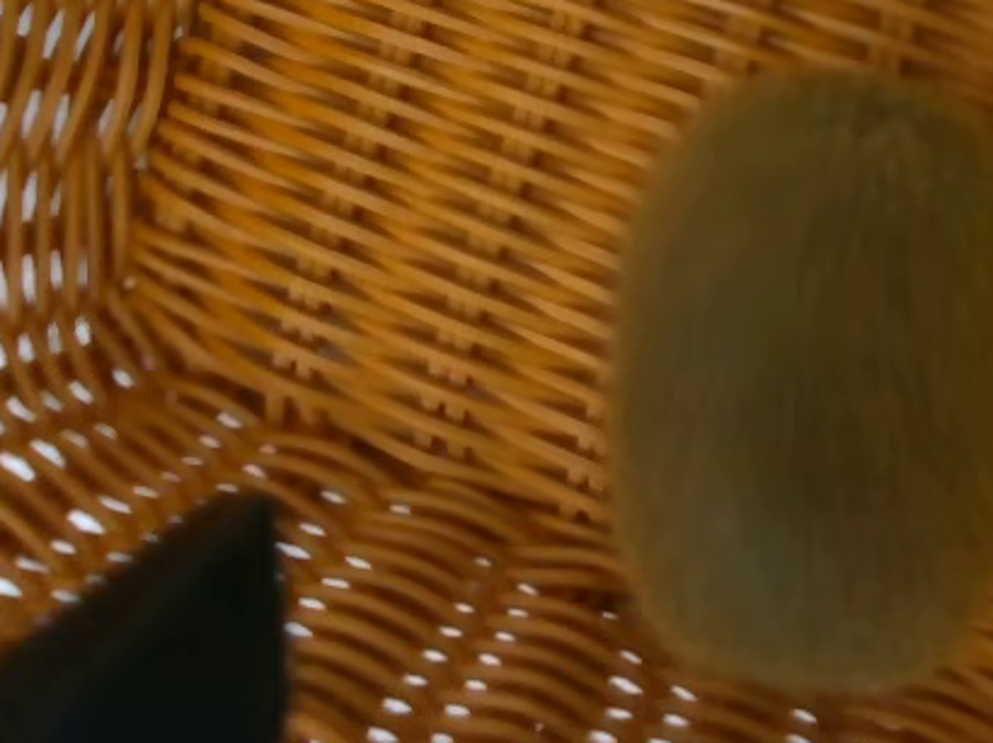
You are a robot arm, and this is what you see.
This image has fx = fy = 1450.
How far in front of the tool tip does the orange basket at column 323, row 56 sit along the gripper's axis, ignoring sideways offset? Roughly 12.7 centimetres.
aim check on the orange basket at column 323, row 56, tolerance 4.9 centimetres No
